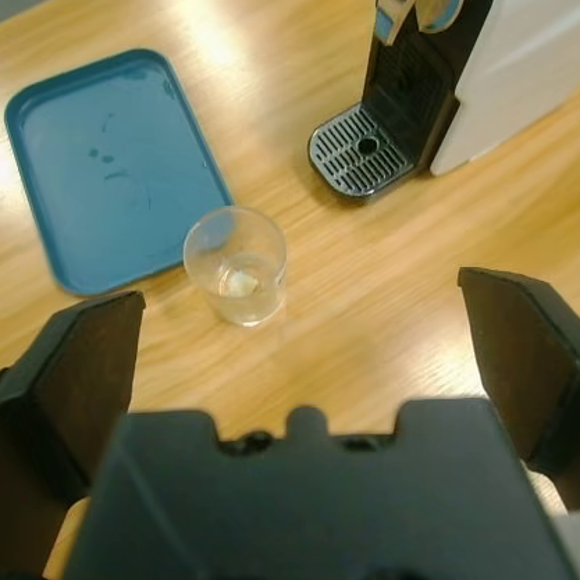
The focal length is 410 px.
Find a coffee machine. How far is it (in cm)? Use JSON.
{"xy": [483, 45], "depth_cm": 24.7}
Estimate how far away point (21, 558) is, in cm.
7.3
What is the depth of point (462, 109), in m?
0.31
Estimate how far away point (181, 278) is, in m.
0.37
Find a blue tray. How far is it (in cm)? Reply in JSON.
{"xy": [121, 177], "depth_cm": 39.5}
